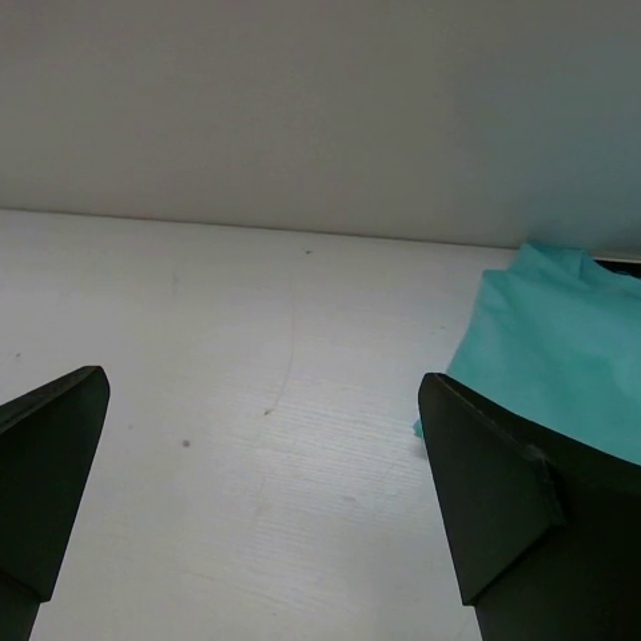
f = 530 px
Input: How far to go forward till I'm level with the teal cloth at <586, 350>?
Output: 15.9 cm
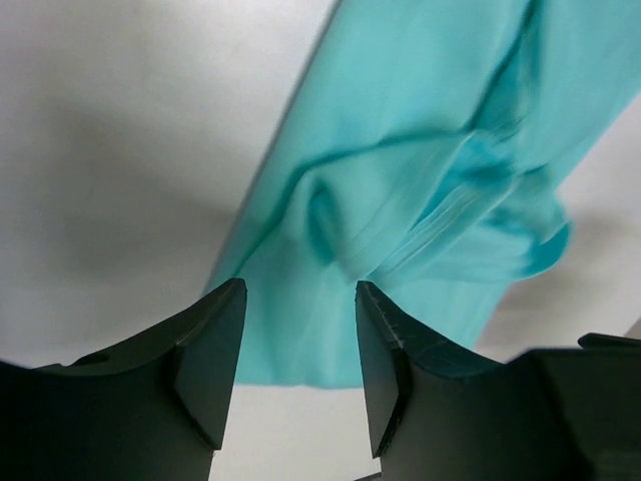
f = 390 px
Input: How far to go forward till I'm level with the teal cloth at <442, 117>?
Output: 9.5 cm
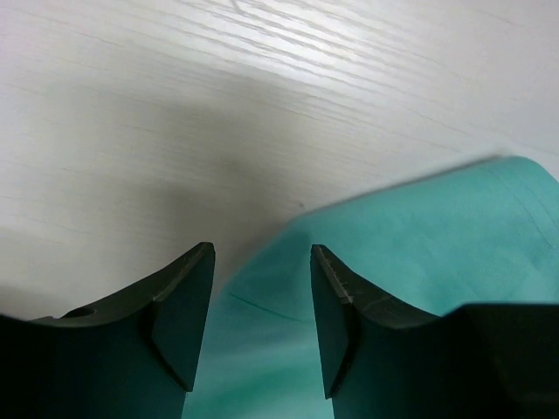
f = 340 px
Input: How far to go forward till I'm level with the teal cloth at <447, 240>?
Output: 1.5 cm
